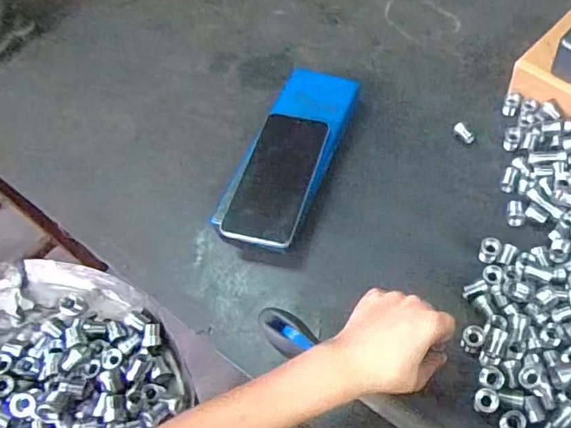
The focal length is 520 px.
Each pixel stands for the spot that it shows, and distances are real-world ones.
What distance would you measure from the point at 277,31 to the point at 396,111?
0.23 m

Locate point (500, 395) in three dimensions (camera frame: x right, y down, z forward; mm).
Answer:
(192, 162, 433)

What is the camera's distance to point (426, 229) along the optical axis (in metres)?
0.56

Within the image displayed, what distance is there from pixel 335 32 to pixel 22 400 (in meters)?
0.59

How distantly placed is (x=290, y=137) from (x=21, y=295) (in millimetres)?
348

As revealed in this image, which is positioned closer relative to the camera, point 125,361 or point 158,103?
point 125,361

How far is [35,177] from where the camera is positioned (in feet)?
2.17

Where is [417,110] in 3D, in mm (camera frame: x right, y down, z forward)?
(174, -135, 660)

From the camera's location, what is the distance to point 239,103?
0.70 metres

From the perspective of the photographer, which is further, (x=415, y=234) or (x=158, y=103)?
(x=158, y=103)

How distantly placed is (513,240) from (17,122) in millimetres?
631

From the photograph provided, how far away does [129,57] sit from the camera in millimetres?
781

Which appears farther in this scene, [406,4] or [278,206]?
[406,4]

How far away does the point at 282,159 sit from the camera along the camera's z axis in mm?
580

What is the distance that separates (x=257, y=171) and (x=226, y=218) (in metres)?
0.06

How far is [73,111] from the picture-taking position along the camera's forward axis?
0.74 metres

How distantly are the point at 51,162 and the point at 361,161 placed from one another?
1.208ft

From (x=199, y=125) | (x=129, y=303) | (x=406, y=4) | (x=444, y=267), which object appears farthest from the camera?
(x=406, y=4)

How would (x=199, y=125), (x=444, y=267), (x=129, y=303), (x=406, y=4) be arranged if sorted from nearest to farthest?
1. (x=444, y=267)
2. (x=129, y=303)
3. (x=199, y=125)
4. (x=406, y=4)

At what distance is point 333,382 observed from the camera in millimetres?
385

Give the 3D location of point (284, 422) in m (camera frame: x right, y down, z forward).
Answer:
(0.001, 0.148, 0.370)

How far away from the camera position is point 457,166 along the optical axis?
0.60m

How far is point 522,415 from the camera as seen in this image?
1.372ft
